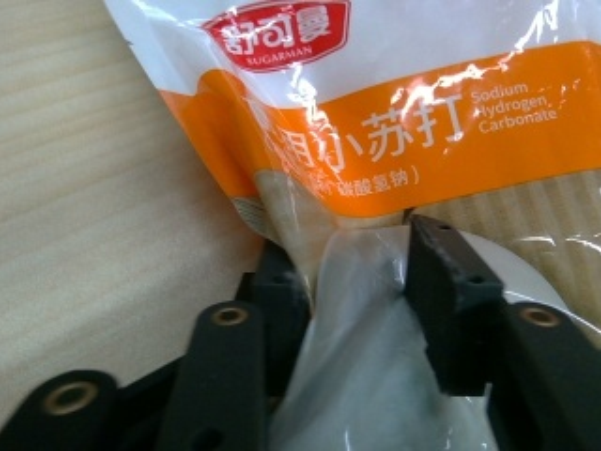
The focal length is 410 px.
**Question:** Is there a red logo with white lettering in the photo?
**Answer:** Yes, there is

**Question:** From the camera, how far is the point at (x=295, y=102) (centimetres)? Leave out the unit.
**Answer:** 10.0

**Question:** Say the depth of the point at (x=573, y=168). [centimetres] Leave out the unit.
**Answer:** 10.7

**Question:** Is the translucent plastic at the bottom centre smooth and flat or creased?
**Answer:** The translucent plastic is creased.

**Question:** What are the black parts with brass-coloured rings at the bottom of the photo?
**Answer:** Gripper fingers

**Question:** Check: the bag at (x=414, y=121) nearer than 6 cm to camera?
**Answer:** No.

